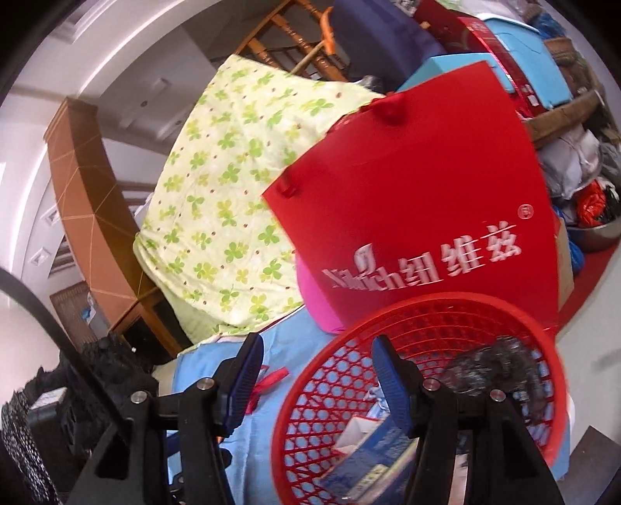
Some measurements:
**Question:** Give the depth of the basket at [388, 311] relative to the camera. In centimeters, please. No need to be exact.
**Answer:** Around 25 centimeters.

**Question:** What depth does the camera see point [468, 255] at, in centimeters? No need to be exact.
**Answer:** Around 19 centimeters.

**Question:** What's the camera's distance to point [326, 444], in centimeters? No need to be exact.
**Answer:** Around 20 centimeters.

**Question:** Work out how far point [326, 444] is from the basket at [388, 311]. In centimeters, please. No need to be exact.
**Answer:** Around 16 centimeters.

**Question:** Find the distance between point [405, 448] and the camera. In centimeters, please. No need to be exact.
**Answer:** Around 13 centimeters.

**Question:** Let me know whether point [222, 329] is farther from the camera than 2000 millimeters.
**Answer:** No.

